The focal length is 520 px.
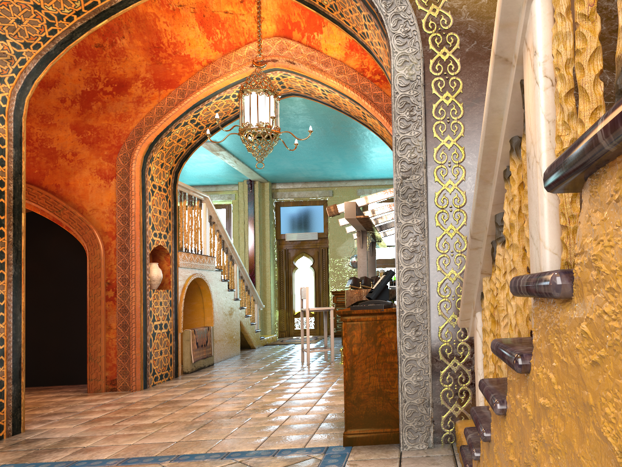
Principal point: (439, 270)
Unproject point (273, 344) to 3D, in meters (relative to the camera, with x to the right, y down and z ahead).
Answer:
(-3.96, 1.82, 12.75)

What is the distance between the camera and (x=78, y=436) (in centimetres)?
461

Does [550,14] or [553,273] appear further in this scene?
[550,14]

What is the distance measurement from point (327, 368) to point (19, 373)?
4051 millimetres

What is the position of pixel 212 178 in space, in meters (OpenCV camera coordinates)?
(-6.05, -2.47, 13.91)

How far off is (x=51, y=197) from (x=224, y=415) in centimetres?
429

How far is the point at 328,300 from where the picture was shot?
49.0 ft

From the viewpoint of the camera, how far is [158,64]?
23.3 ft

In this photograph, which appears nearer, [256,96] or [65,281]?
[256,96]

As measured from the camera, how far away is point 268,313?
566 inches

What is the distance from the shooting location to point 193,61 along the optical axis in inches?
280

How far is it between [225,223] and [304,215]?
2.27 metres

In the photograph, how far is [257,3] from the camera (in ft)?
20.7

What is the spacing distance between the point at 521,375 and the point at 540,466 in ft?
0.90

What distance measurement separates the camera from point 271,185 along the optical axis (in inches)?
582

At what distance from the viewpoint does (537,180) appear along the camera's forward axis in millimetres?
1358

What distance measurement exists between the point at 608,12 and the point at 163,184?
21.6 feet

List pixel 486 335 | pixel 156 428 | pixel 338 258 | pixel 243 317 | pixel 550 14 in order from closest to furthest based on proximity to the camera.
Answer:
pixel 550 14 → pixel 486 335 → pixel 156 428 → pixel 243 317 → pixel 338 258

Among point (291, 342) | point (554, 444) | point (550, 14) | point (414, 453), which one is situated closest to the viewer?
point (554, 444)

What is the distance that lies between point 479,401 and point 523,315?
1203mm

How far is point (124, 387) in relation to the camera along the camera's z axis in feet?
22.7

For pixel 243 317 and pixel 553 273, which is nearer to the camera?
pixel 553 273

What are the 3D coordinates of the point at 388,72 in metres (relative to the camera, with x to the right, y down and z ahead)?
(-0.48, -1.86, 4.86)
